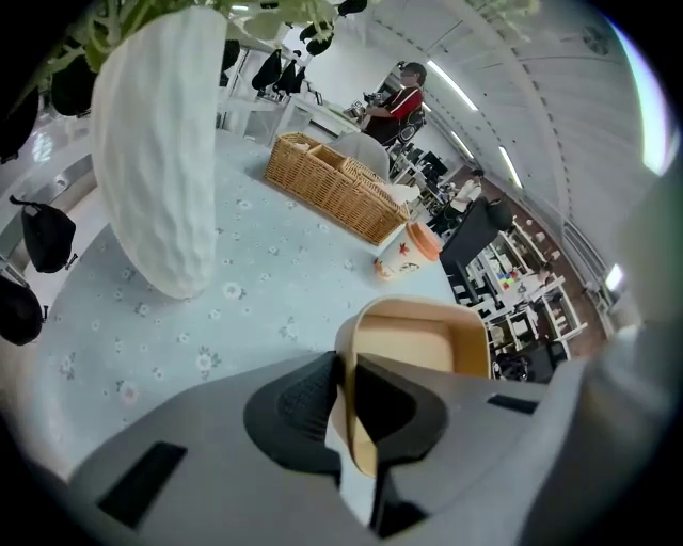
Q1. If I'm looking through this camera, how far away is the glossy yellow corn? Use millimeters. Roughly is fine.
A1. not in frame

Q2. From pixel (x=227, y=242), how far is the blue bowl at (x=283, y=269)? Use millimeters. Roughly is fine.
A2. no blue bowl in view

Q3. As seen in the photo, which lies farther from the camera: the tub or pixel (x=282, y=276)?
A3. pixel (x=282, y=276)

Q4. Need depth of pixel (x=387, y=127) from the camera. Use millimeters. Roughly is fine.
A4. 1222

